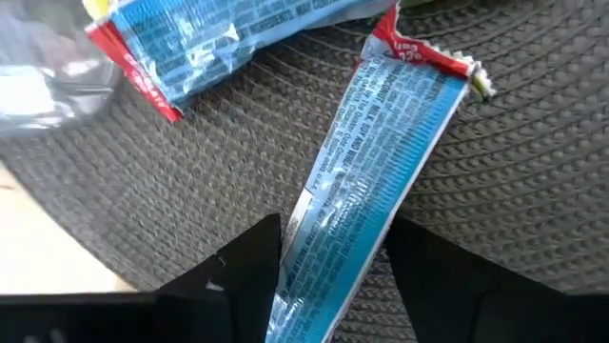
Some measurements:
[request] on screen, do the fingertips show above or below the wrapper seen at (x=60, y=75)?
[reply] The fingertips appear below the wrapper seen at (x=60, y=75) in the photo.
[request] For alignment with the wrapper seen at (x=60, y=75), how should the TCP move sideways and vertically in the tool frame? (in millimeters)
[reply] Approximately 96 millimeters to the left and 51 millimeters up.
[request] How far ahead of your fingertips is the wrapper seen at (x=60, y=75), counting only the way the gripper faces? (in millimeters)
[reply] It's 14 millimeters.
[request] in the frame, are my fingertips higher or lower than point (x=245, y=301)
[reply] In the frame, the fingertips appear higher than point (x=245, y=301).
